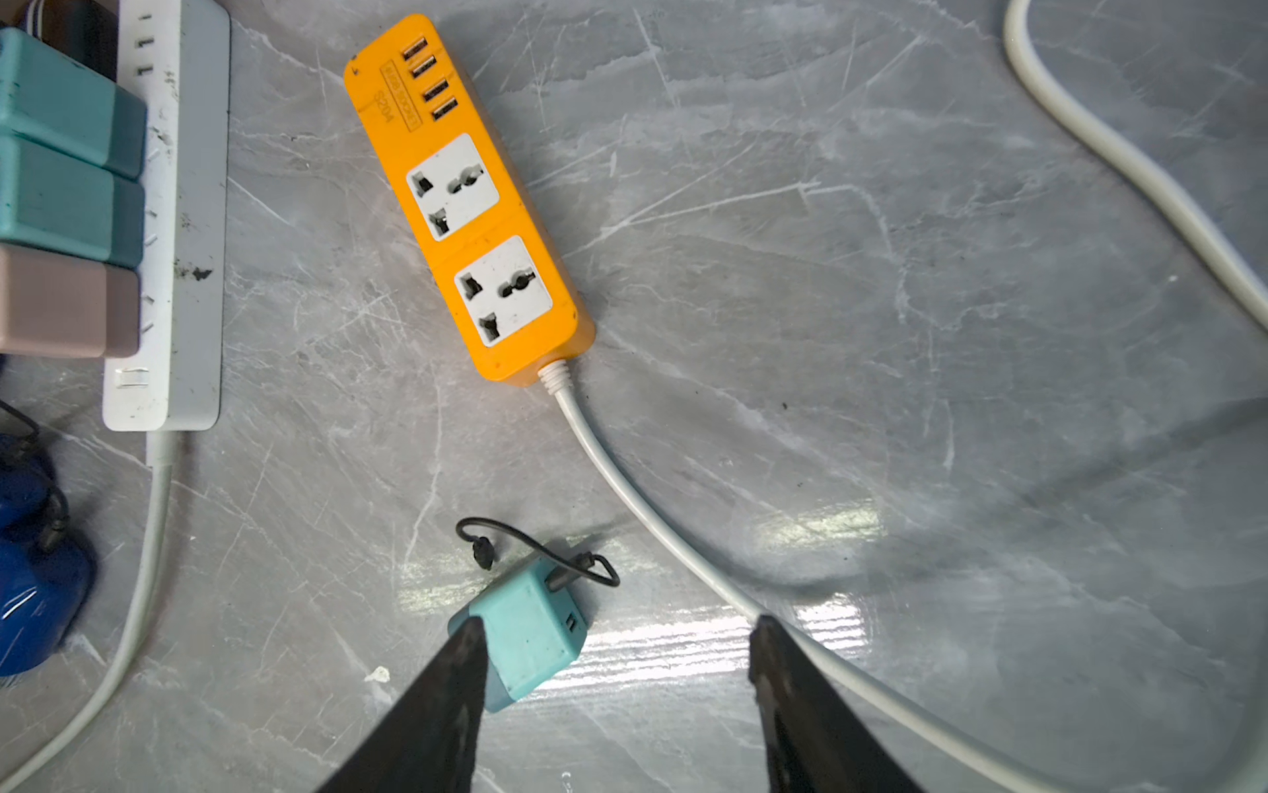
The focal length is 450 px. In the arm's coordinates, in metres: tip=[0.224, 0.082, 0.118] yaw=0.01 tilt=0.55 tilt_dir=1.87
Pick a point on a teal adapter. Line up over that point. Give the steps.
Teal adapter: pixel (528, 632)
Going straight down, the gripper lands at: (662, 525)
Offset right in the image: about -0.053 m
Offset up in the image: about -0.038 m
Image right, in the arm's axes = (cos(yaw), sin(yaw)) = (cos(0.01), sin(0.01)) = (1.000, 0.010)
Image up, in the arm's axes = (-sin(yaw), cos(yaw)) = (-0.010, 1.000)
Move = offset right * image right + offset up * image up = -0.053 * (1.000, 0.010) + (-0.038) * (-0.010, 1.000) = (-0.053, -0.039) m
Goal = tip + move = (0.224, 0.082) + (-0.053, -0.039) = (0.171, 0.043) m
Length of the move = sqrt((-0.053)^2 + (-0.039)^2) = 0.066 m
Lined up before the move (within 0.02 m)? 0.066 >= 0.02, so no
